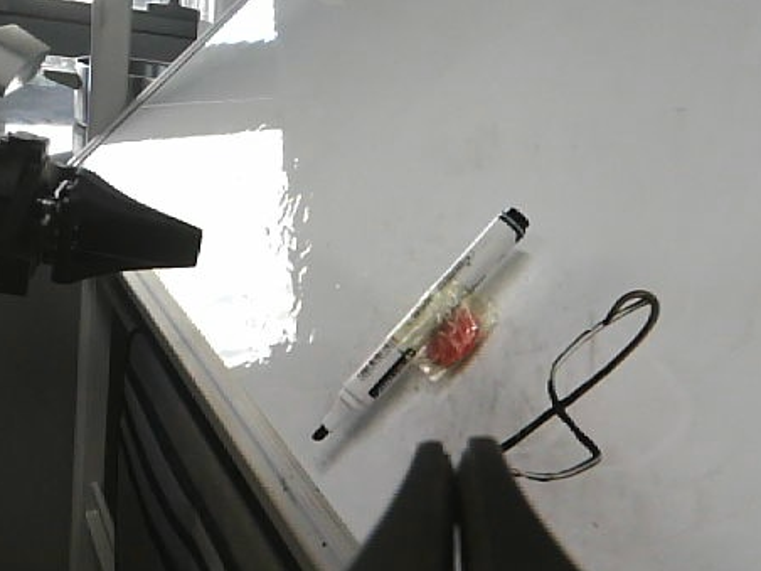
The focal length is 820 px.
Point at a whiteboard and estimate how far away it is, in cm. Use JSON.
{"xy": [723, 95], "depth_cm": 39.2}
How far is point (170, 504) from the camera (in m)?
0.612
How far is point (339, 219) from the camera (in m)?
0.520
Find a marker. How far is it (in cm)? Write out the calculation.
Pixel: (499, 238)
Edge pixels: (315, 440), (521, 213)
Span in pixels = sqrt((521 - 315)^2 + (440 - 213)^2) = 307 px
Physical span ≈ 13.9 cm
Depth = focal length * physical span / span in pixels = 820 * 13.9 / 307 = 37.1 cm
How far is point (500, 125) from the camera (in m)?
0.483
